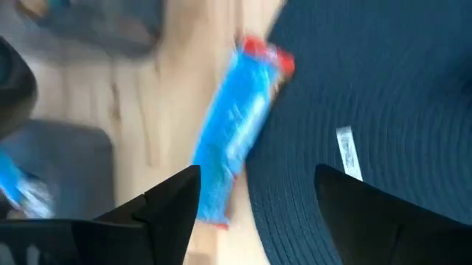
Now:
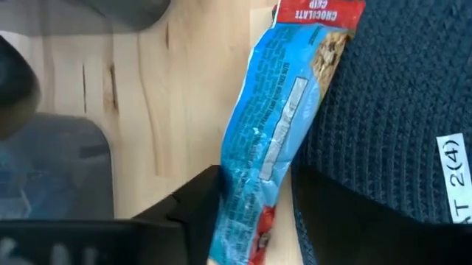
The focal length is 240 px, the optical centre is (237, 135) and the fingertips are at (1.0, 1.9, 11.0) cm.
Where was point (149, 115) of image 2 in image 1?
[143, 122]
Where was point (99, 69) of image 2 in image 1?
[105, 90]
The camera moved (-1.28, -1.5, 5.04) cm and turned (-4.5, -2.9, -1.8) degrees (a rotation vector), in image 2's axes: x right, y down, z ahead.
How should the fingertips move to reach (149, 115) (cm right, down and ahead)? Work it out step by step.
Same point in image 1: (143, 122)
Lens distortion: small
Corrected for the turn = (143, 122) rotated by (4.5, 2.9, 1.8) degrees = (157, 101)
Disparity in y = 101 - 115 = -14 px
Pixels from centre = 101 - 135 = -34 px
Depth = (focal length · move down - pixels from centre · move ahead) / disparity = (240 · (-1.5) - (-34) · 5.04) / (-14) = (-360 - (-171.36)) / (-14) = -188.64 / (-14) = 13.5 cm
Right of the camera = (x - centre x) · depth / focal length = (149 - 237) · 13.5 / 240 = -5.0 cm
Down from the camera = (y - centre y) · depth / focal length = (115 - 135) · 13.5 / 240 = -1.1 cm
From the fingertips = (right, down, depth) - fingertips = (-5.0, -1.1, 13.5) - (1.0, 1.9, 11.0) = (-6.0, -3.0, 2.5) cm
Would closing now pinch that exact spot? no
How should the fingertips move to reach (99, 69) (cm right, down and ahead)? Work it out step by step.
Same point in image 1: (105, 90)
Lens distortion: small
Corrected for the turn = (105, 90) rotated by (4.5, 2.9, 1.8) degrees = (120, 68)
Disparity in x = 120 - 99 = 21 px
Pixels from centre = 120 - 237 = -117 px
Depth = (focal length · move right - pixels from centre · move ahead) / disparity = (240 · (-1.28) - (-117) · 5.04) / 21 = (-307.2 - (-589.68)) / 21 = 282.48 / 21 = 13.5 cm
Right of the camera = (x - centre x) · depth / focal length = (99 - 237) · 13.5 / 240 = -7.8 cm
Down from the camera = (y - centre y) · depth / focal length = (69 - 135) · 13.5 / 240 = -3.7 cm
From the fingertips = (right, down, depth) - fingertips = (-7.8, -3.7, 13.5) - (1.0, 1.9, 11.0) = (-8.8, -5.6, 2.5) cm
Would closing now pinch that exact spot? no
